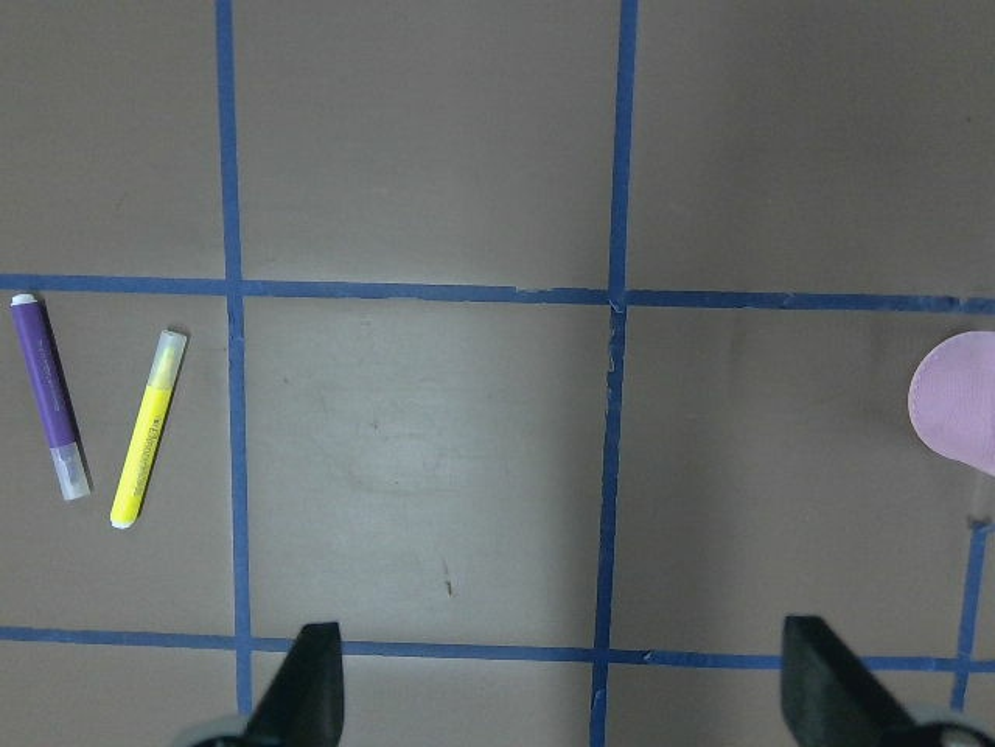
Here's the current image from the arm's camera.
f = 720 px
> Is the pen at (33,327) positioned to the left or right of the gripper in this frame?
left
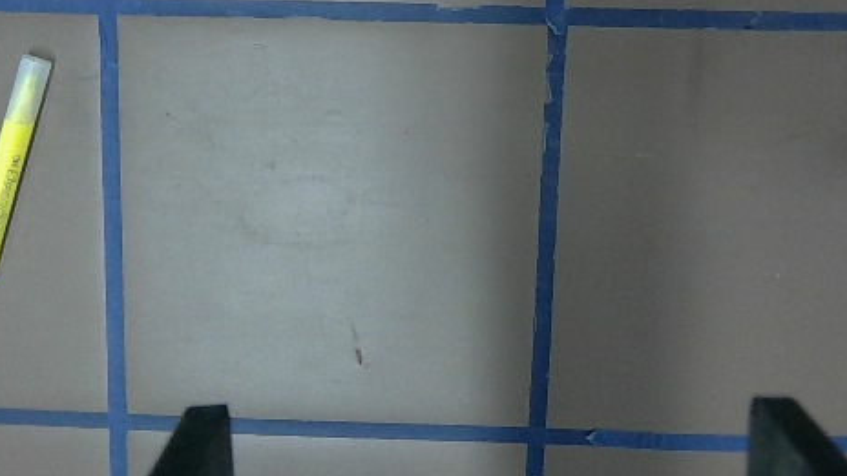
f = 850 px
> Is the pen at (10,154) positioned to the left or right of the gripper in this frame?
left
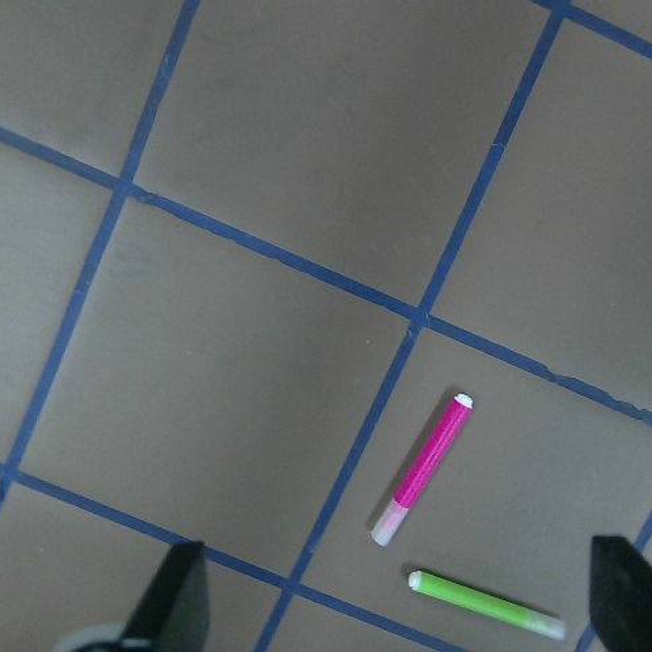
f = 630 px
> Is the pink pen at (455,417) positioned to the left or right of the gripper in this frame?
right
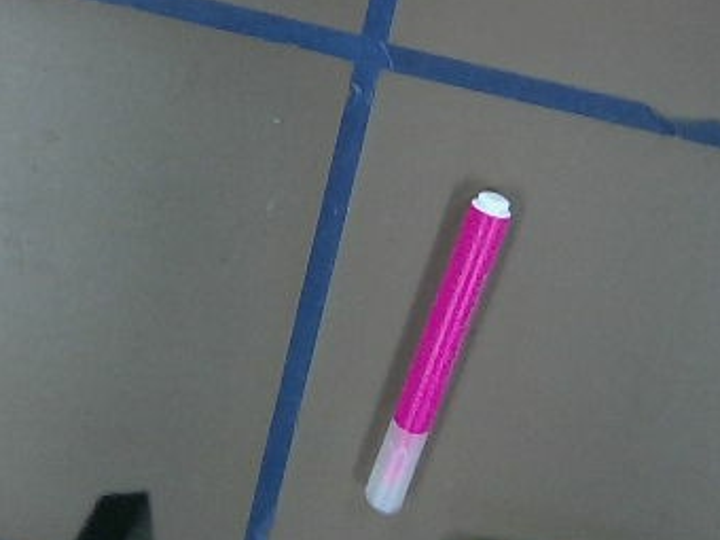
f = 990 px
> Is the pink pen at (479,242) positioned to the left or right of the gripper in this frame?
right
